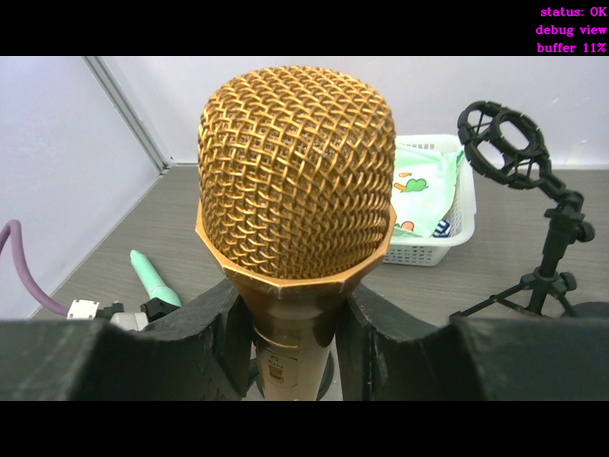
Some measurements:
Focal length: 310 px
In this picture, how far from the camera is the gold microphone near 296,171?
roughly 6.3 cm

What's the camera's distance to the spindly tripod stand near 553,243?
roughly 31.7 cm

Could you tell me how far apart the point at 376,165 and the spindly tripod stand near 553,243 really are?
roughly 34.8 cm

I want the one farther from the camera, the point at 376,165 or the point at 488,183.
the point at 488,183

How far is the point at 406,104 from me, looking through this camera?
roughly 62.6 cm

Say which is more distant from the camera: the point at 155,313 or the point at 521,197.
the point at 521,197

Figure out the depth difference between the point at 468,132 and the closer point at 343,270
roughly 21.2 cm

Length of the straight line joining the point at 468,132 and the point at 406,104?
roughly 37.9 cm

